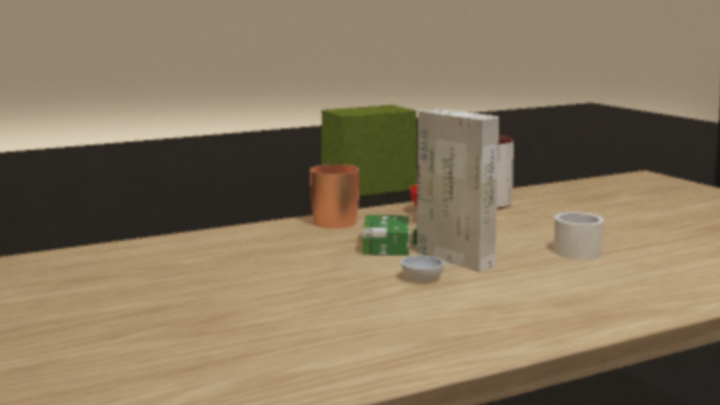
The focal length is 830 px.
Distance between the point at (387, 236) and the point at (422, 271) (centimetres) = 11.9 cm
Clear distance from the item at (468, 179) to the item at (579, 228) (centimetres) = 10.0 cm
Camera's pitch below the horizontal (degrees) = 14°
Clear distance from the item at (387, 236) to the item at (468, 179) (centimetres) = 1.0 cm
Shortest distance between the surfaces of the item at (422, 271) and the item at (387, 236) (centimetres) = 6.1 cm
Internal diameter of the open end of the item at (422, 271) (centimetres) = 4.7 cm
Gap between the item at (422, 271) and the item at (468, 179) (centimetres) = 4.3 cm
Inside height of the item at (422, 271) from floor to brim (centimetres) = 1.6 cm
